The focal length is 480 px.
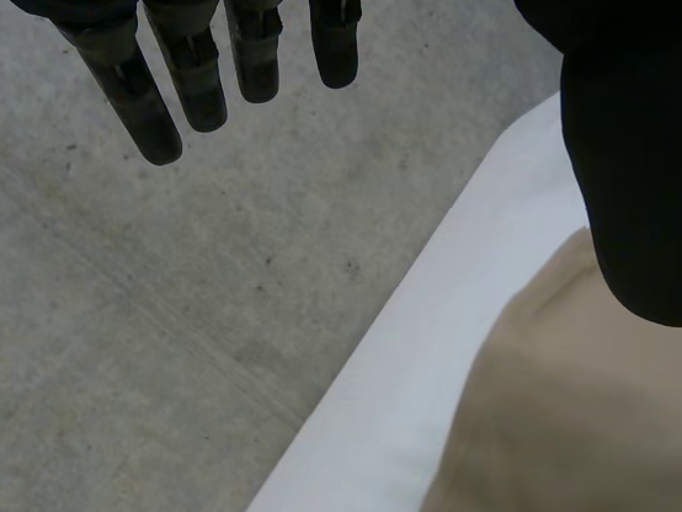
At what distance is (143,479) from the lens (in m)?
0.52

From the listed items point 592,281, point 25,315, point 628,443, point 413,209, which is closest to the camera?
point 628,443

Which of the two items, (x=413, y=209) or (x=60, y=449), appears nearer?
(x=60, y=449)

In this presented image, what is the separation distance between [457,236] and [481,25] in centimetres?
52.7

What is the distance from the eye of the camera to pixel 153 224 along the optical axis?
587 mm

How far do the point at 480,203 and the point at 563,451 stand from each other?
47.0 centimetres

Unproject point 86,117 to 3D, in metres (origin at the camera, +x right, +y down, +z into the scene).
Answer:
(-0.303, -0.165, 0.585)

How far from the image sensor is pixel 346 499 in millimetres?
394

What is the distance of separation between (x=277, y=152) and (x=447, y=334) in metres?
0.37

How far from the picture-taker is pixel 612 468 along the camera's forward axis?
22.8 centimetres

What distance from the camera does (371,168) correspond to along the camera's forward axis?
74.9cm

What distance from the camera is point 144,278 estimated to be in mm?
567

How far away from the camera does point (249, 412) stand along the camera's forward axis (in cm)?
58.0

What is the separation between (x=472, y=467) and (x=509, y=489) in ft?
0.12

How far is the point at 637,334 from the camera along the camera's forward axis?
0.906ft

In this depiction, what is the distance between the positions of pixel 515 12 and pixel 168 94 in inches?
29.95

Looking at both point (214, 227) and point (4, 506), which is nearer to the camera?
point (4, 506)

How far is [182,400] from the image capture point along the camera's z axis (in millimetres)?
551

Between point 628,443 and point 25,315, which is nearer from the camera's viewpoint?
point 628,443

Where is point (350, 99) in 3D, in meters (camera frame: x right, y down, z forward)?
(0.015, -0.245, 0.763)

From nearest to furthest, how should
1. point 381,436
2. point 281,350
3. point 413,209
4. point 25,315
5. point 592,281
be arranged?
point 592,281, point 381,436, point 25,315, point 281,350, point 413,209

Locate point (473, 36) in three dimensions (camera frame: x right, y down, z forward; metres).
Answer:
(0.254, -0.422, 0.930)

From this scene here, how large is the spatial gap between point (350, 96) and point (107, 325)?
19.01 inches
